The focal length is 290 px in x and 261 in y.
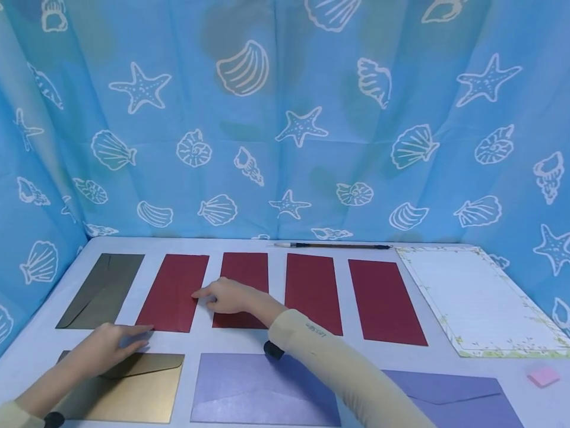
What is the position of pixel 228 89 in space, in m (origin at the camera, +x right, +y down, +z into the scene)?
(-0.102, -0.248, 0.523)

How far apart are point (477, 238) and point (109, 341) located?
85.4cm

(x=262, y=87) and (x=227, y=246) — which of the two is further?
(x=227, y=246)

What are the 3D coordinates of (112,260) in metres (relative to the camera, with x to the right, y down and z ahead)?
(-0.415, 0.124, 0.660)

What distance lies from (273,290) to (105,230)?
1.553 feet

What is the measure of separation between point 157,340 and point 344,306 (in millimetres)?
368

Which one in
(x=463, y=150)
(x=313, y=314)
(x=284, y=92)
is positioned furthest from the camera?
(x=463, y=150)

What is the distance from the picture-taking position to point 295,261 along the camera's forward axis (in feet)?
2.333

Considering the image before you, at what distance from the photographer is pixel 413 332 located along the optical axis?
57.8cm

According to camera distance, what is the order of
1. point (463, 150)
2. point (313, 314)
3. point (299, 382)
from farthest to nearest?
1. point (463, 150)
2. point (313, 314)
3. point (299, 382)

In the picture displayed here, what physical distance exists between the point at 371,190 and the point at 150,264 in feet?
1.776

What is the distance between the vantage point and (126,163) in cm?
58.6

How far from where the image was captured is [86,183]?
627mm

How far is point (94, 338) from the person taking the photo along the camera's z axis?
42.1 cm

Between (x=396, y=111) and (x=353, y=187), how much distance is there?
0.611 feet

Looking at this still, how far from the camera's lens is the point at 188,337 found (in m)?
0.524

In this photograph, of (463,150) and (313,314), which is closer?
(313,314)

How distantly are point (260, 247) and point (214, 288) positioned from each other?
22.8cm

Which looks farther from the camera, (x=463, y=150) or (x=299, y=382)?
(x=463, y=150)

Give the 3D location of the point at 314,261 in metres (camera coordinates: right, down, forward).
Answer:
(0.069, 0.125, 0.719)

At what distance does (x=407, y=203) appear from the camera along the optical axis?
28.41 inches

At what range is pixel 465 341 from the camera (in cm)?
57.4

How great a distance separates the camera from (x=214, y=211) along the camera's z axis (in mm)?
706
